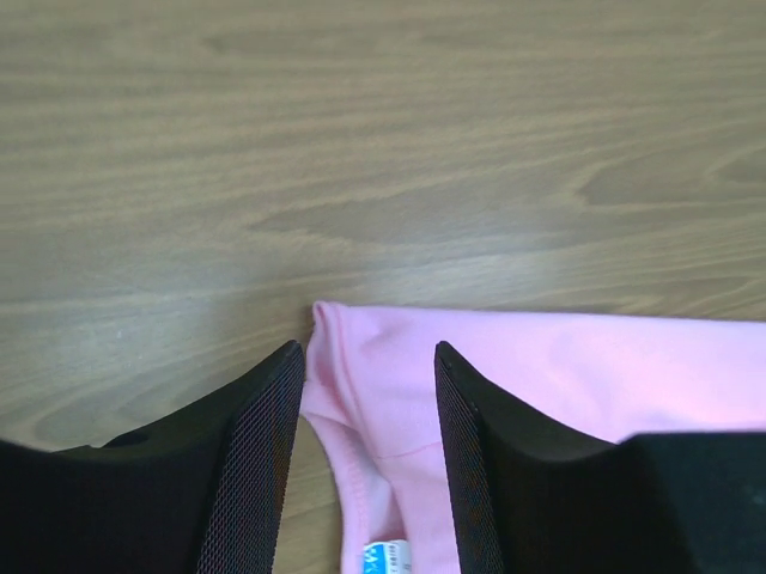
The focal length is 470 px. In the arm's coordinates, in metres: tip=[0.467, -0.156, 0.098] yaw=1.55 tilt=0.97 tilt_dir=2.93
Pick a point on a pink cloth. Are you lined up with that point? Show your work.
Pink cloth: at (615, 377)
Where the gripper would land if lowered straight down: (328, 343)
Offset right in the image ~ 0.168 m
Offset up in the image ~ -0.022 m
Image right, in the arm's axes = (cos(yaw), sin(yaw)) = (cos(1.55), sin(1.55)) = (0.021, 1.000)
Image up, in the arm's axes = (-sin(yaw), cos(yaw)) = (-1.000, 0.021)
Move = offset right * image right + offset up * image up = 0.168 * (0.021, 1.000) + (-0.022) * (-1.000, 0.021) = (0.026, 0.168) m
Target = tip + move = (0.467, -0.156) + (0.026, 0.168) = (0.493, 0.012) m
Length of the move = sqrt(0.026**2 + 0.168**2) = 0.170 m
Lined up (within 0.02 m)? 0.170 >= 0.02, so no
